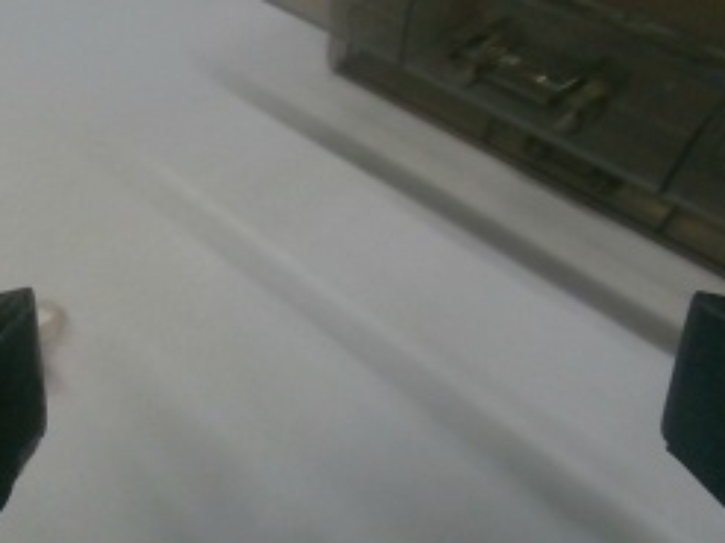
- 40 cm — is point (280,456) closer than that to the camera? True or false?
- True.
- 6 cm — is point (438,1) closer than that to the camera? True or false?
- False.
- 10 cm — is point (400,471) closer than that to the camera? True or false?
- False.
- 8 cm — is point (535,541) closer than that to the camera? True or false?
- False.
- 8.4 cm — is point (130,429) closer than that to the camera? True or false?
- False.
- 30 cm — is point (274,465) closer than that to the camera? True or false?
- True.
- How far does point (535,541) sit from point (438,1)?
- Measured in 3D, the distance from point (438,1) to point (535,541) is 13.5 cm.
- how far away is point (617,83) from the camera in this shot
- From the viewpoint of this photo, point (617,83) is 13.9 cm away.
